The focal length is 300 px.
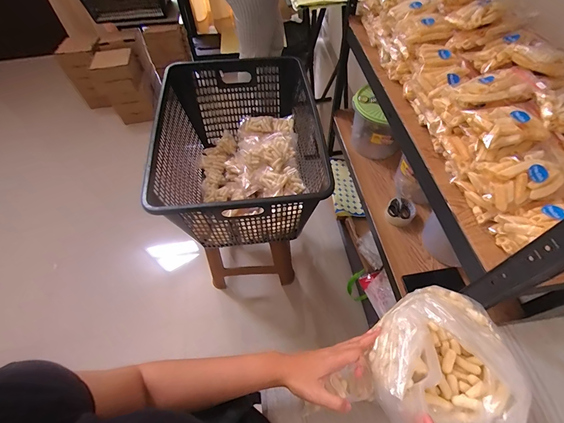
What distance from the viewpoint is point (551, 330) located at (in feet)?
1.695

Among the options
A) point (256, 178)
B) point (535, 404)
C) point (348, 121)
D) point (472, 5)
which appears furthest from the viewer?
point (348, 121)

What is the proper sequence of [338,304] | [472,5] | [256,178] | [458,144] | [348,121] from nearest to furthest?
[458,144], [472,5], [256,178], [348,121], [338,304]

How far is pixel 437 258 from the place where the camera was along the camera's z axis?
35.87 inches

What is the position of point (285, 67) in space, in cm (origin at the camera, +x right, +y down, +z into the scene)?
(1.1, -50.3, 103.8)

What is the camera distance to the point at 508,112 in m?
0.510

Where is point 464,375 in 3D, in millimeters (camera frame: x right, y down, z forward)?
(255, 229, 413)

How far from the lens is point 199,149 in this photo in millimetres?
1150

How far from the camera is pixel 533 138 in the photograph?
0.495 metres

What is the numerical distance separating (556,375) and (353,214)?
0.901m

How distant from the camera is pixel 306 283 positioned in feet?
6.529

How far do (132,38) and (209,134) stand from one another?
1.393 m

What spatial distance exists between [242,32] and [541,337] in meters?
1.784

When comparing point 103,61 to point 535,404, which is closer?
point 535,404

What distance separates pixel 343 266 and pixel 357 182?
0.890 m

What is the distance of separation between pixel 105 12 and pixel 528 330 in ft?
9.809

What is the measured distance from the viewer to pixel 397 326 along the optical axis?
393 millimetres

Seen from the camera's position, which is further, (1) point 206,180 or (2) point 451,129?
(1) point 206,180

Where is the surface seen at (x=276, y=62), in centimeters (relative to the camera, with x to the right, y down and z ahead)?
(-1.8, -51.3, 102.0)

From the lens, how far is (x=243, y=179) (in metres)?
1.009

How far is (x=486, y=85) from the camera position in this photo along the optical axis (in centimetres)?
53.5

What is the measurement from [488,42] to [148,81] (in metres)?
2.439
